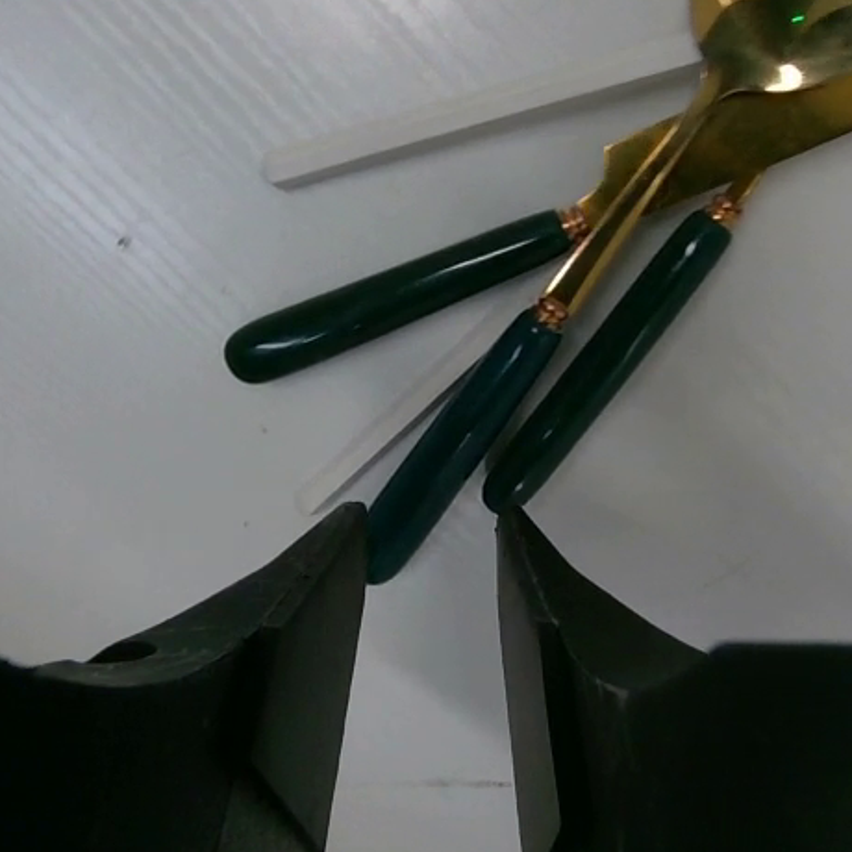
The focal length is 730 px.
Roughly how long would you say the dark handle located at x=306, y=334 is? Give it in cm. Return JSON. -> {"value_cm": 8}
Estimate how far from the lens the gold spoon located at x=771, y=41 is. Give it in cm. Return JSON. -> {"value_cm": 13}
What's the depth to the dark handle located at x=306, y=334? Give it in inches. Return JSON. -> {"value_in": 6}
